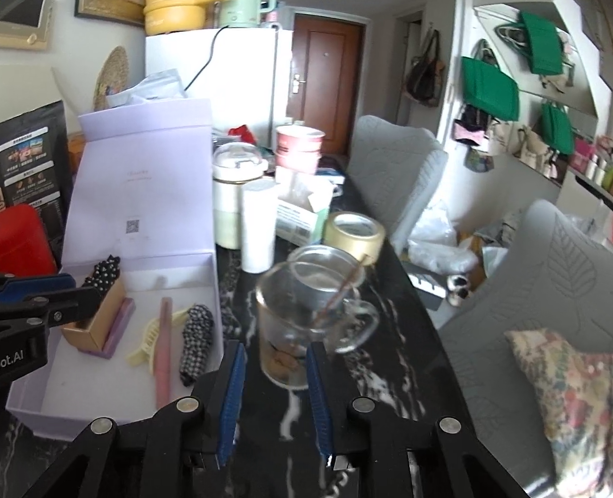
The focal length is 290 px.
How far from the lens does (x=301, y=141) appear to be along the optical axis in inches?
18.90

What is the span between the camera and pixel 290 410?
0.254m

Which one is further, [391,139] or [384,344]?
[391,139]

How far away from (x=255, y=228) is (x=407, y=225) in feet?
1.121

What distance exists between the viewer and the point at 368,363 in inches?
12.45

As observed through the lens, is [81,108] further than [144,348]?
Yes

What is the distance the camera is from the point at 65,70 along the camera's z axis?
430 mm

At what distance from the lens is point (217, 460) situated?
0.058 metres

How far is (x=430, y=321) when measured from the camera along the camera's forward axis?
0.391 meters

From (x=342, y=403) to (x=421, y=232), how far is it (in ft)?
6.483

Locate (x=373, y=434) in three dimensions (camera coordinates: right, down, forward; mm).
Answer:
(19, 47, 63)

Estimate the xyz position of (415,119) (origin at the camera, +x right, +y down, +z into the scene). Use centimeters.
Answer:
(91.5, -106.8, 210.5)

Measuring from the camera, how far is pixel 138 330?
0.297 metres

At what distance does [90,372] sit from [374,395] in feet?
1.044

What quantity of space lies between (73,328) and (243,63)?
36.76 inches

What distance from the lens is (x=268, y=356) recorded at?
0.251m

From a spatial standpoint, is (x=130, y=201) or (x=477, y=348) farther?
(x=477, y=348)
